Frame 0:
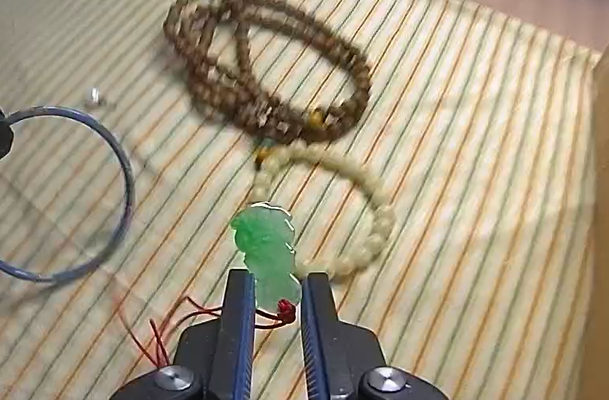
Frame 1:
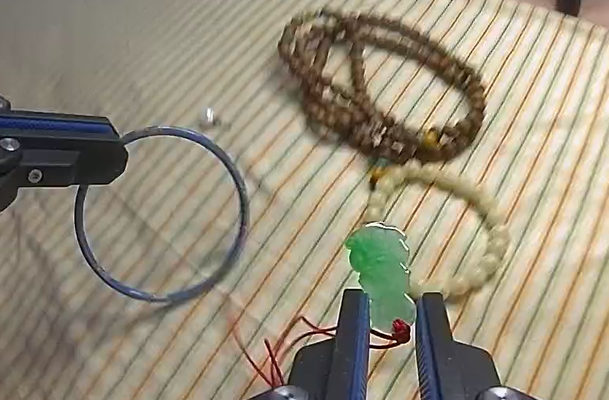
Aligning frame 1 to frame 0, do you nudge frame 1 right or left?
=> left
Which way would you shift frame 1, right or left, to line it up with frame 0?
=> left
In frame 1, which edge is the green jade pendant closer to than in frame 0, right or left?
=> right
